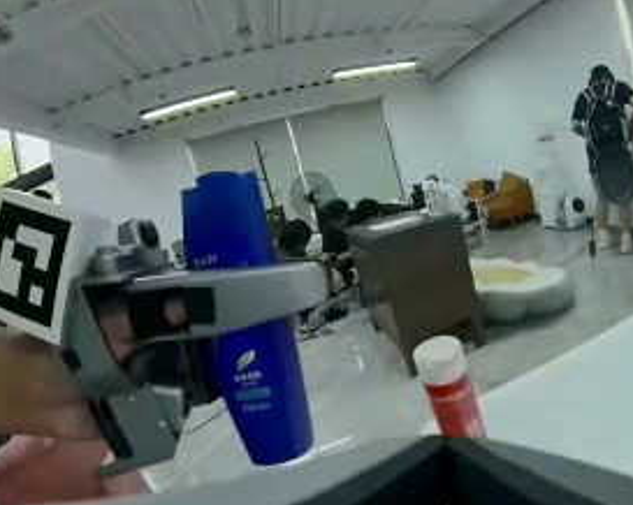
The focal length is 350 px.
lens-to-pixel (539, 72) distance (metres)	3.4
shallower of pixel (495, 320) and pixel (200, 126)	pixel (495, 320)
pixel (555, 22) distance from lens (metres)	2.9
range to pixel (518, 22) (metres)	3.5
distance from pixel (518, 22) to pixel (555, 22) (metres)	0.6
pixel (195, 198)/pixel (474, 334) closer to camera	pixel (195, 198)
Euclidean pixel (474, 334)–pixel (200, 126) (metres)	5.3
